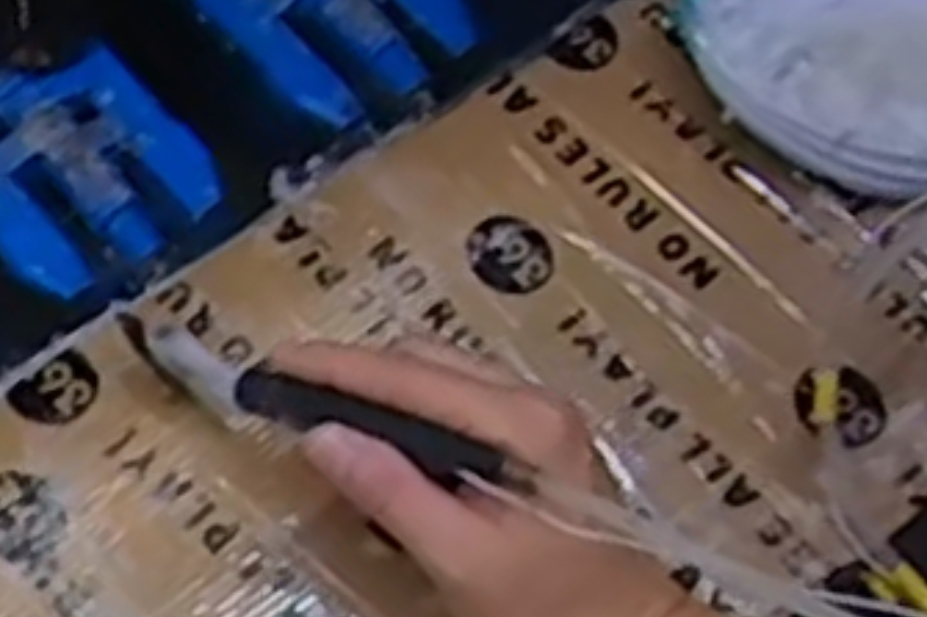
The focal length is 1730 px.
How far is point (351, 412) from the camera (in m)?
0.57
